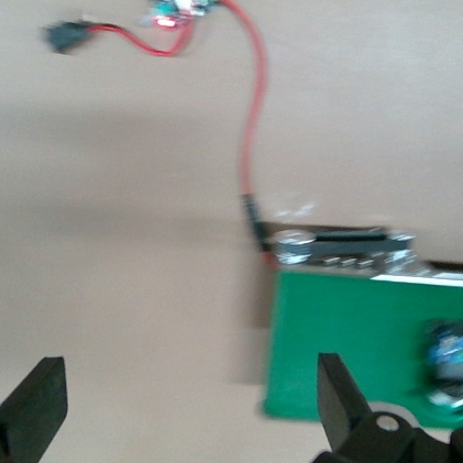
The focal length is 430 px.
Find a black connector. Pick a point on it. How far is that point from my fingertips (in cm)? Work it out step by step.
Where the fingertips would meet: pixel (194, 364), depth ≈ 16.4 cm
Black connector: pixel (65, 36), depth ≈ 35.9 cm
Forward = object depth - fingertip depth = 35.9 - 16.4 = 19.5 cm
Right of the fingertips ≈ -12.2 cm
Down from the fingertips ≈ -20.4 cm
Straight-line distance = √(forward² + right² + down²) = √(19.5² + (-12.2)² + (-20.4)²) = 30.7 cm
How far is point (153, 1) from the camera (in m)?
0.360
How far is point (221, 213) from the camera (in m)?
0.413
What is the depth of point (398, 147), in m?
0.392
